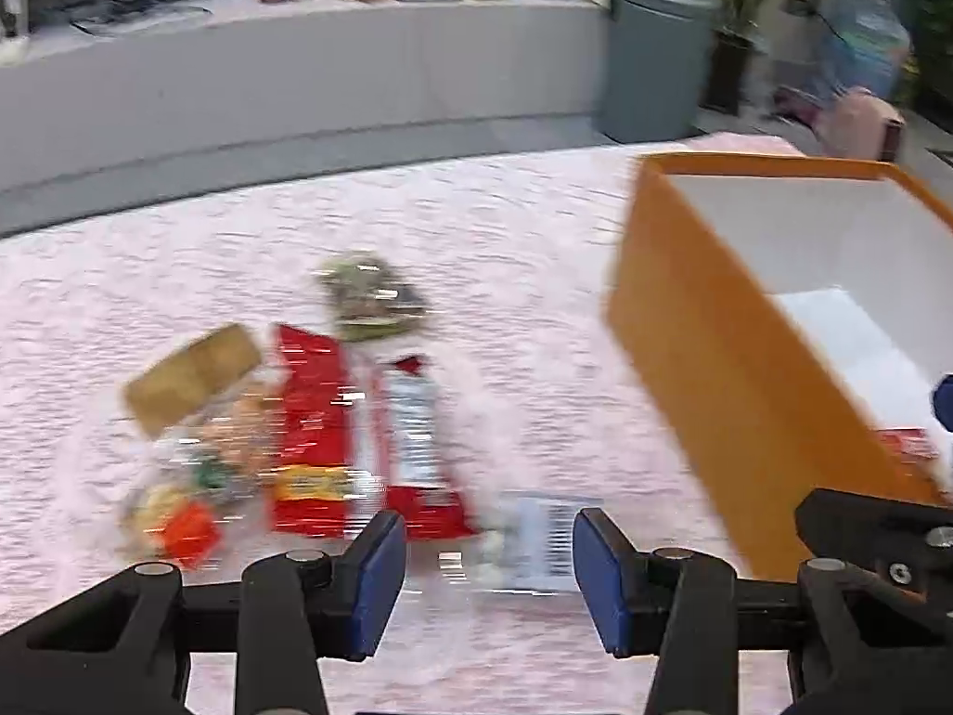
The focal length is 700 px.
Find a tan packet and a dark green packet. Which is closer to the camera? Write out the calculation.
Tan packet: at (194, 378), depth ≈ 30.9 cm
Dark green packet: at (375, 299), depth ≈ 39.1 cm
Depths: 30.9 < 39.1
Closer to the camera: tan packet
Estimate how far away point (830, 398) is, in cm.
23.8
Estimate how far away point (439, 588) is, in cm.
28.9
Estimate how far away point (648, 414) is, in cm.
37.5
